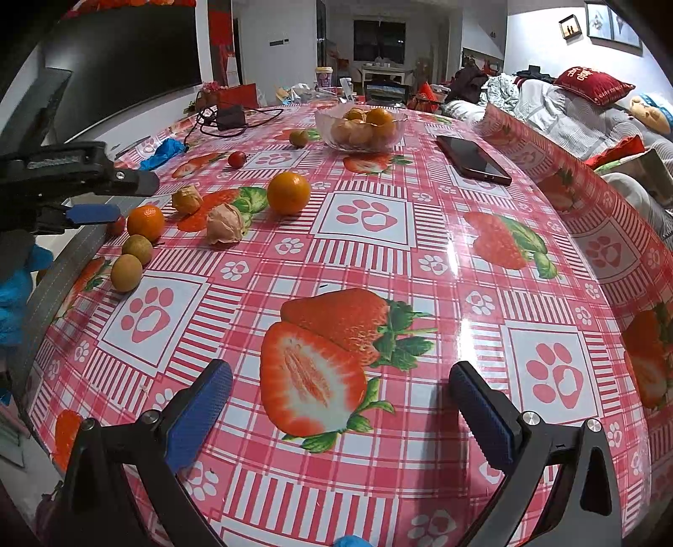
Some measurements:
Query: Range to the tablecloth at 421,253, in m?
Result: 0.169 m.
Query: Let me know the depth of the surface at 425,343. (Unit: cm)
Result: Its depth is about 12.3 cm.
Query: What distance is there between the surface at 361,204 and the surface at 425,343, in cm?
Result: Close to 13.1 cm.
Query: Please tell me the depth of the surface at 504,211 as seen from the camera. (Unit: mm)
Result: About 214 mm from the camera.
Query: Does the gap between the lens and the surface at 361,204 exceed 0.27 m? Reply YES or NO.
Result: NO
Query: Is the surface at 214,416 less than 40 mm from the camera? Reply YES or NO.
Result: NO
